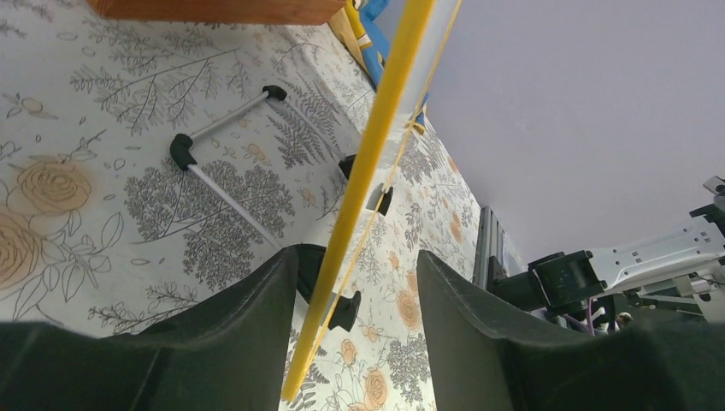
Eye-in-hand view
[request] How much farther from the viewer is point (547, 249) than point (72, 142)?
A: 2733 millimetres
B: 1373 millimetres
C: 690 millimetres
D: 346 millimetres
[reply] C
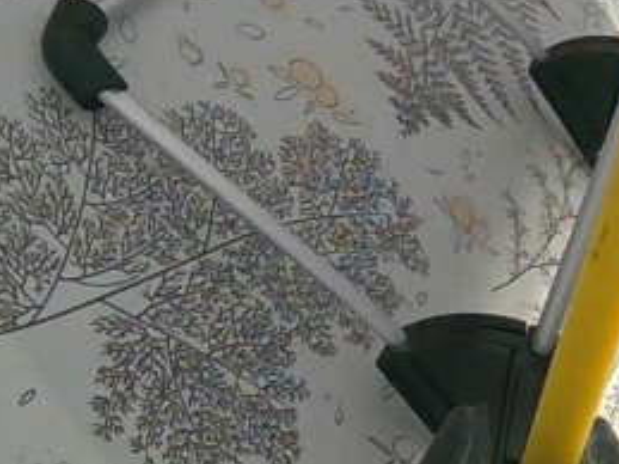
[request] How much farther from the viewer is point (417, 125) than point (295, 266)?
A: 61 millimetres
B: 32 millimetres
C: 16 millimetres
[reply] A
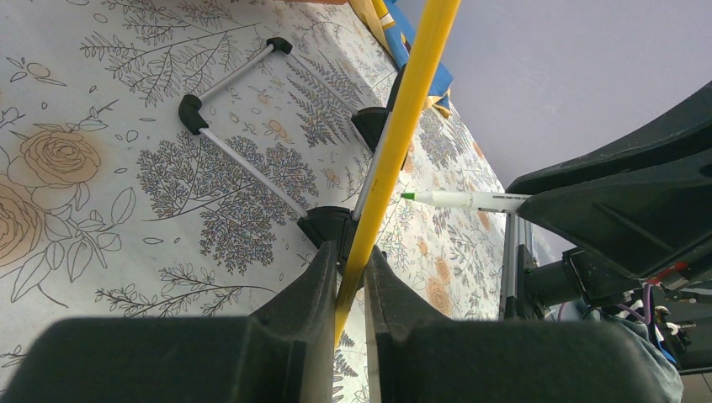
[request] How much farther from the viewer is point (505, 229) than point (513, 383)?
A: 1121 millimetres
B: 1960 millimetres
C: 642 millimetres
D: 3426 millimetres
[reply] C
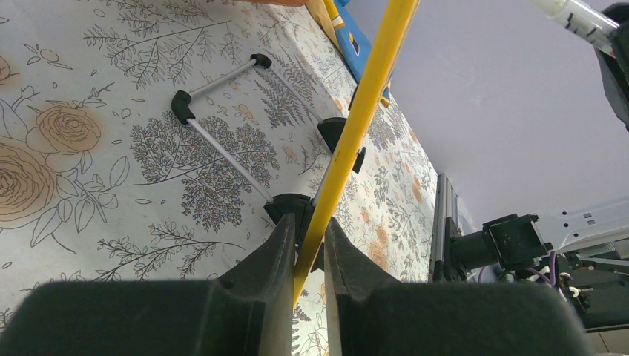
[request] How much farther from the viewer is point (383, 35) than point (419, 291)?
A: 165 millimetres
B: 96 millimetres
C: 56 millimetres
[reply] C
